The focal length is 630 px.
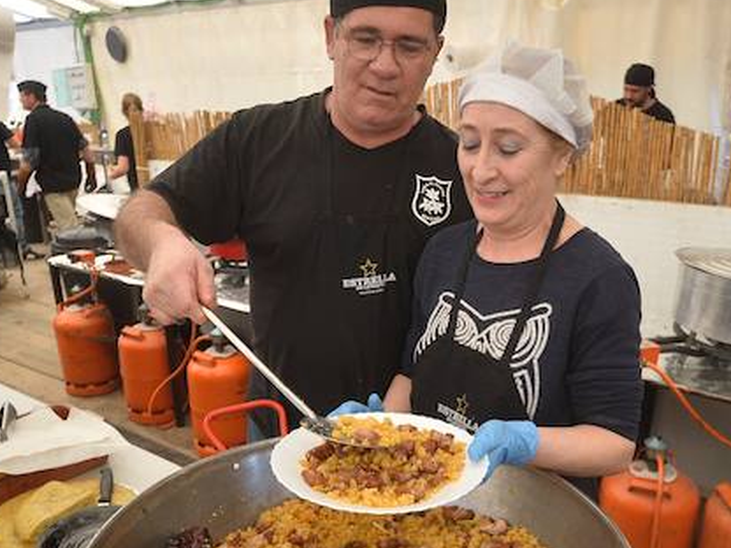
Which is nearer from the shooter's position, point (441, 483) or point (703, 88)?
point (441, 483)

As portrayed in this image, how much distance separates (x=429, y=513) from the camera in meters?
1.54

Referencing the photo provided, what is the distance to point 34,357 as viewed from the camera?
658 cm

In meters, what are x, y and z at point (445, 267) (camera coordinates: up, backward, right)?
(0.01, -2.06, 0.26)

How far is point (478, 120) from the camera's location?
178cm

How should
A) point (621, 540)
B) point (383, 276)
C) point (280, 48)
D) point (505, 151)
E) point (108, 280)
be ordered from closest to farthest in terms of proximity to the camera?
point (621, 540), point (505, 151), point (383, 276), point (108, 280), point (280, 48)

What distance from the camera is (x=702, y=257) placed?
3224 millimetres

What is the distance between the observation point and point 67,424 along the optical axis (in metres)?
1.88

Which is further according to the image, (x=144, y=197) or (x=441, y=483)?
(x=144, y=197)

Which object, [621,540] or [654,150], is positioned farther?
[654,150]

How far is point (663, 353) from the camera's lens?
3.38 metres

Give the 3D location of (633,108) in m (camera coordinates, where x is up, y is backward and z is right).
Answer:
(1.14, -4.59, 1.91)

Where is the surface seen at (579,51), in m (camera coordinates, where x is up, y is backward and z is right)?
(1.71, -5.20, 1.70)

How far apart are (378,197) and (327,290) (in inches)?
14.4

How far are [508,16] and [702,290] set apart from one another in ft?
11.0

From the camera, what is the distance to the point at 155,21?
863 cm

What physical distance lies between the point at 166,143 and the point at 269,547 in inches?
310

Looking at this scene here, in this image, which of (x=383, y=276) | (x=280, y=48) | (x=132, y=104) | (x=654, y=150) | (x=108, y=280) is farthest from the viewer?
(x=132, y=104)

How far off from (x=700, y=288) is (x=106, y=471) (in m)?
2.70

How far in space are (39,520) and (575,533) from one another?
4.05 feet

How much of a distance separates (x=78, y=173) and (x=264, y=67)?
13.1 ft

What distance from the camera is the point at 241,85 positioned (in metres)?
7.70

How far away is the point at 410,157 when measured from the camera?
7.50 feet
